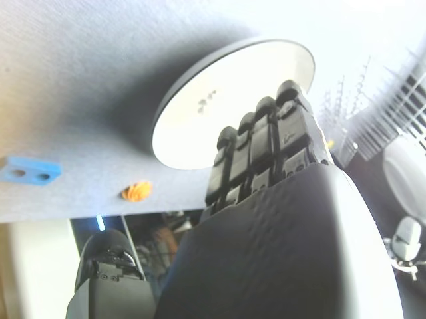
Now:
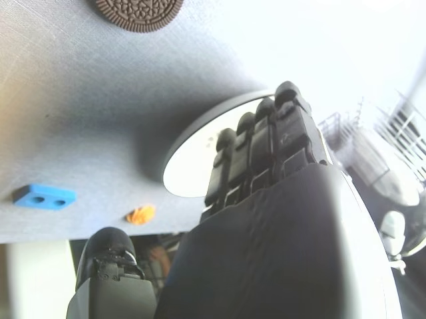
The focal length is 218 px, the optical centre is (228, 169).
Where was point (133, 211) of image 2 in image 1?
[128, 187]
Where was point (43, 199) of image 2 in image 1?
[24, 172]
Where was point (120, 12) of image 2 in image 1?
out of view
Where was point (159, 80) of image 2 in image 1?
[134, 25]
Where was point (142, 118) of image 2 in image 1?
[120, 75]
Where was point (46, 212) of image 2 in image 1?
[32, 188]
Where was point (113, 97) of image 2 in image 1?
[82, 47]
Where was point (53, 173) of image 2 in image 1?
[30, 143]
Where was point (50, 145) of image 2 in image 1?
[19, 109]
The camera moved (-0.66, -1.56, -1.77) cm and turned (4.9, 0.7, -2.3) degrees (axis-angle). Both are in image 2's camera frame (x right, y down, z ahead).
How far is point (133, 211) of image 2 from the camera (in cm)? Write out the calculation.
In image 1: (128, 187)
Lens distortion: small
Corrected for the turn = (128, 187) rotated by (-4.9, -0.7, 2.3) degrees = (123, 202)
Shift in x = 123 - 133 = -10 px
Pixels from centre = 123 - 228 = -105 px
Depth = (focal length · move right - pixels from centre · move ahead) / shift = (218 · (-0.66) - (-105) · (-1.77)) / (-10) = (-143.88 - 185.85) / (-10) = -329.73 / (-10) = 33.0 cm
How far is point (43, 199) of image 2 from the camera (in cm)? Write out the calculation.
In image 1: (24, 172)
Lens distortion: small
Corrected for the turn = (24, 172) rotated by (-4.9, -0.7, 2.3) degrees = (18, 182)
Shift in x = 18 - 43 = -25 px
Pixels from centre = 18 - 228 = -210 px
Depth = (focal length · move right - pixels from centre · move ahead) / shift = (218 · (-0.66) - (-210) · (-1.77)) / (-25) = (-143.88 - 371.7) / (-25) = -515.58 / (-25) = 20.6 cm
